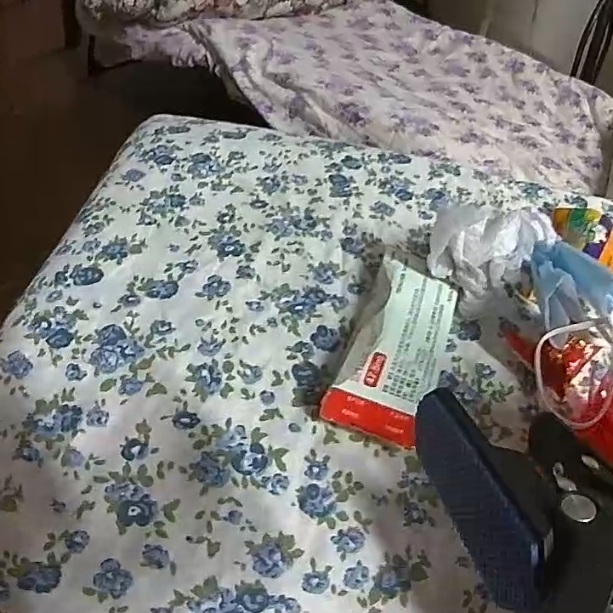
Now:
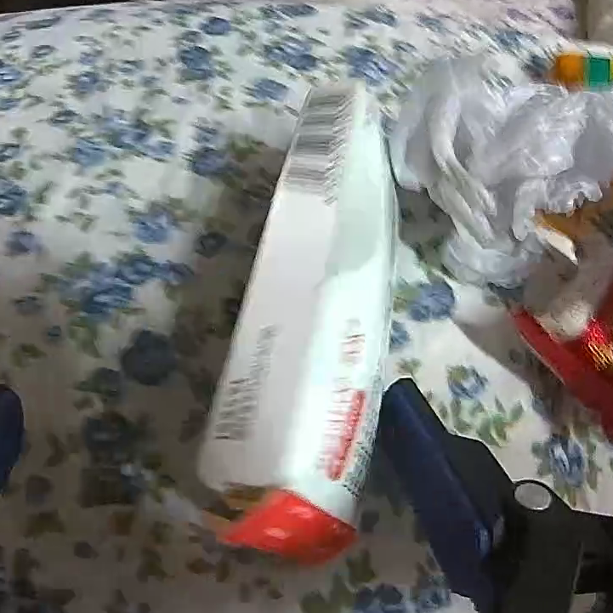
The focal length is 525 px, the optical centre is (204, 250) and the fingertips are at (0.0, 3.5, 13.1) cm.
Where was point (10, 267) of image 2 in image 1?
[241, 284]
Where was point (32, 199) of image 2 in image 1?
[249, 249]
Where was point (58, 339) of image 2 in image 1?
[275, 324]
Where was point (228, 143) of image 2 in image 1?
[362, 237]
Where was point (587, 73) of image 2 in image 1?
[570, 218]
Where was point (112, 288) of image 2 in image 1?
[303, 303]
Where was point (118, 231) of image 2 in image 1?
[304, 275]
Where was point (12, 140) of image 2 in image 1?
[227, 211]
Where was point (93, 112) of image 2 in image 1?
[278, 204]
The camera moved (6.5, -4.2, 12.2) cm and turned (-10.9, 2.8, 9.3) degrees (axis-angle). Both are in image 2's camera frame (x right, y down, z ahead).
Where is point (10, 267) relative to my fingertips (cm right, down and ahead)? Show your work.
Match in image 1: (241, 284)
Lens distortion: small
Without the rotation = (241, 284) rotated by (10.9, -2.8, -9.3) degrees = (212, 180)
Parallax in x = 212 - 10 = 202 px
Pixels from centre = 212 - 204 = 8 px
Depth = (focal length * move right - pixels from centre * move ahead) / parallax = (525 * 6.5 - 8 * 12.2) / 202 = (3412.5 - 97.6) / 202 = 3314.9 / 202 = 16.4 cm
Right of the camera: about -6.3 cm
Down from the camera: about 0.6 cm
Offset = (right, down, depth) - fingertips = (-6.3, 0.6, 16.4) - (0.0, 3.5, 13.1) = (-6.3, -2.9, 3.3) cm
Would the fingertips close on that exact spot? no
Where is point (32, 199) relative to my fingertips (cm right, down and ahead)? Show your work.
Match in image 1: (249, 249)
Lens distortion: small
Without the rotation = (249, 249) rotated by (10.9, -2.8, -9.3) degrees = (215, 143)
Parallax in x = 215 - 32 = 183 px
Pixels from centre = 215 - 204 = 11 px
Depth = (focal length * move right - pixels from centre * move ahead) / parallax = (525 * 6.5 - 11 * 12.2) / 183 = (3412.5 - 134.2) / 183 = 3278.3 / 183 = 17.9 cm
Right of the camera: about -6.1 cm
Down from the camera: about -1.8 cm
Offset = (right, down, depth) - fingertips = (-6.1, -1.8, 17.9) - (0.0, 3.5, 13.1) = (-6.1, -5.3, 4.8) cm
Would the fingertips close on that exact spot? no
